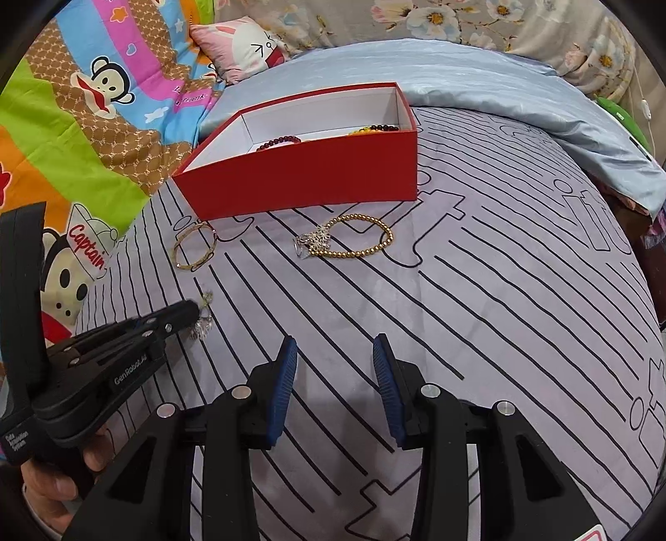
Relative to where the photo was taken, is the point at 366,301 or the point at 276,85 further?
the point at 276,85

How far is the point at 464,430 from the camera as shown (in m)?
0.058

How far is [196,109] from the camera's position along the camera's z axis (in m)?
0.449

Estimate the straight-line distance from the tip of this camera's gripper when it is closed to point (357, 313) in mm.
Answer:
39

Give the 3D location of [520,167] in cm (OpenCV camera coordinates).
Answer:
(20.8, -12.7, 21.3)

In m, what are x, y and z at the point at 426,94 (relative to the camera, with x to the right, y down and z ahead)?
(0.148, -0.298, 0.315)

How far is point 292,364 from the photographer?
113 mm

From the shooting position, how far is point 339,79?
41.2 cm

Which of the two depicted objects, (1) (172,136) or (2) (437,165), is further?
(1) (172,136)

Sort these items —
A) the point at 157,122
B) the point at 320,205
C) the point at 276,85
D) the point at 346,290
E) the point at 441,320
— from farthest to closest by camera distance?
1. the point at 276,85
2. the point at 157,122
3. the point at 320,205
4. the point at 346,290
5. the point at 441,320

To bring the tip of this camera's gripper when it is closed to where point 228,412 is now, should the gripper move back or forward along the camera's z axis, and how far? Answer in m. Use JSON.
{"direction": "back", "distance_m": 0.062}

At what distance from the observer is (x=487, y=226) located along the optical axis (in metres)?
0.178

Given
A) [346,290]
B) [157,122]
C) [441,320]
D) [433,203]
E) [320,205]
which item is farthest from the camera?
[157,122]

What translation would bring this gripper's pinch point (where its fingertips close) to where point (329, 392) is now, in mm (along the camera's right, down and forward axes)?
(-4, 27, 8)

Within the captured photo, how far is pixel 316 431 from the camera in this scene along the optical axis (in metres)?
0.126

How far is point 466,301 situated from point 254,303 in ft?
0.482

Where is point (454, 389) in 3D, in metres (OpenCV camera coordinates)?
(0.066, 0.060, 0.123)

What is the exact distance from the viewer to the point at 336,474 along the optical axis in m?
0.108

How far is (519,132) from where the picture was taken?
0.861ft

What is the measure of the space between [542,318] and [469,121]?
12.15 inches

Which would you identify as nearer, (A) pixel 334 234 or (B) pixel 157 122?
(A) pixel 334 234

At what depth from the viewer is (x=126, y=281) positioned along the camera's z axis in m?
0.231

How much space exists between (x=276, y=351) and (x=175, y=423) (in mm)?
100

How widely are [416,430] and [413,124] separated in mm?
199

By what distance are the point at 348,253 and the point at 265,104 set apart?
279 millimetres

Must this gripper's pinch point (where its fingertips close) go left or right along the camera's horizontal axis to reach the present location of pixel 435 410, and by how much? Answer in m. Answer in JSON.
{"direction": "right", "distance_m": 0.030}

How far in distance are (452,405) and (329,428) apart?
0.081 metres
